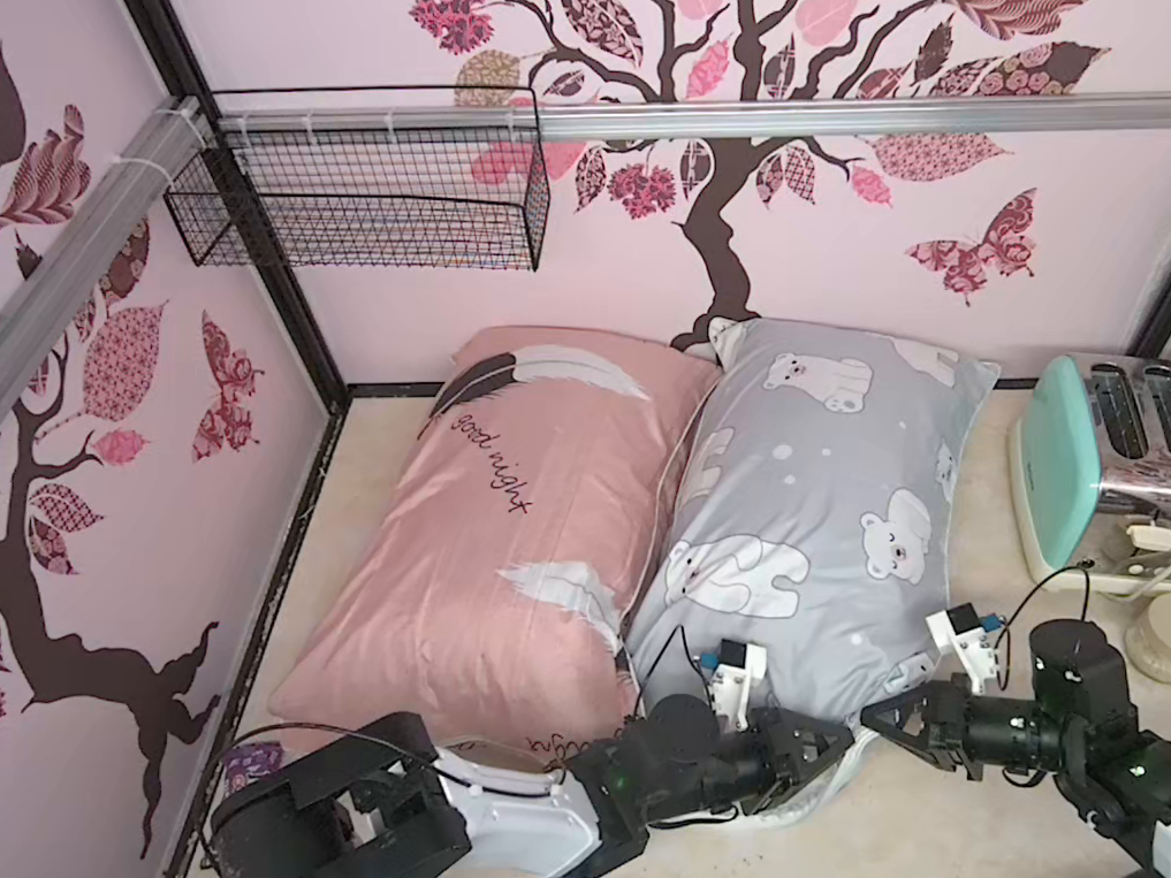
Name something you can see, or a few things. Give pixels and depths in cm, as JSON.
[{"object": "pink feather pillow", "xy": [485, 580], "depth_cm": 84.4}, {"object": "black wire basket", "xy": [389, 172], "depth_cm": 96.1}, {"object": "mint green chrome toaster", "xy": [1124, 460], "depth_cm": 89.8}]
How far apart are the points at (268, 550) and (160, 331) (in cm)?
34.4
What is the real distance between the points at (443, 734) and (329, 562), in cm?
32.2
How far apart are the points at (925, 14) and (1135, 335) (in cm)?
59.3
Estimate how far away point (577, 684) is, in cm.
80.8
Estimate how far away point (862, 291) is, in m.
1.181
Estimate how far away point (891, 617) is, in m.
0.832
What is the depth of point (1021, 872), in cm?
81.9
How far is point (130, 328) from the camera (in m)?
0.837
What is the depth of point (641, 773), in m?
0.628
